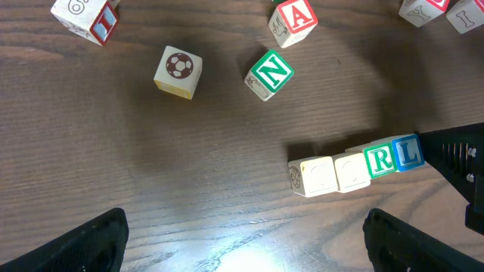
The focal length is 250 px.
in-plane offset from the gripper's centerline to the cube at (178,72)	Left by 5 cm; up by 3 cm
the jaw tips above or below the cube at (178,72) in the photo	Below
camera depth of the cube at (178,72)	19 cm
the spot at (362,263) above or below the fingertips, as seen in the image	Below
